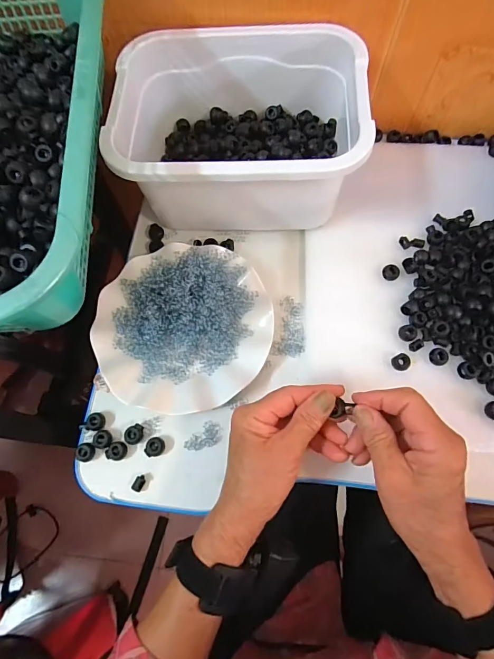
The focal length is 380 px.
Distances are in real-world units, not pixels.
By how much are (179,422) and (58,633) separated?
66.1 centimetres

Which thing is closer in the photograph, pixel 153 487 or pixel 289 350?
pixel 153 487

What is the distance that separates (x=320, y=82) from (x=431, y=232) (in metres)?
0.212

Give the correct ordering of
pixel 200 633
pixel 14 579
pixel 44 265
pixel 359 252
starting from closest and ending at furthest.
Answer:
1. pixel 44 265
2. pixel 200 633
3. pixel 359 252
4. pixel 14 579

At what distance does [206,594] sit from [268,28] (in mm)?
526

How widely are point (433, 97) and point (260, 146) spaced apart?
0.226 metres

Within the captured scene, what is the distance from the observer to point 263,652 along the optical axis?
1.257 feet

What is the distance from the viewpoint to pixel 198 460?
368 mm

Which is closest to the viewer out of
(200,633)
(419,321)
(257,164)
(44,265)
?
(44,265)

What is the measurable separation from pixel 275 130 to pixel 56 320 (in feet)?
1.073

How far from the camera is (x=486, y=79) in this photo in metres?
0.431

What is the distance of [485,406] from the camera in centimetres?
37.0

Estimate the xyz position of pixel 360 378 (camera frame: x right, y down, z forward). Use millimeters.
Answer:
(116, 51, 388)

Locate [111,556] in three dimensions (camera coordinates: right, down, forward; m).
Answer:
(-0.331, 0.553, 0.921)

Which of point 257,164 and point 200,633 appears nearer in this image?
point 200,633

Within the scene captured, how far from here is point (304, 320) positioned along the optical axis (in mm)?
412

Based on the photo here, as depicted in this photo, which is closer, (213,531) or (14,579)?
(213,531)

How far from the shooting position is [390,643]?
1.099 feet

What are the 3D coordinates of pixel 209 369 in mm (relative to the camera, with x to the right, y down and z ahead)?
(-38, 41, 391)

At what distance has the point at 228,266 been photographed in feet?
1.359

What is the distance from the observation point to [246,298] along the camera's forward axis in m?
0.404

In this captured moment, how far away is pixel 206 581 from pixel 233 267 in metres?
0.287

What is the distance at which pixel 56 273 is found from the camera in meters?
0.218
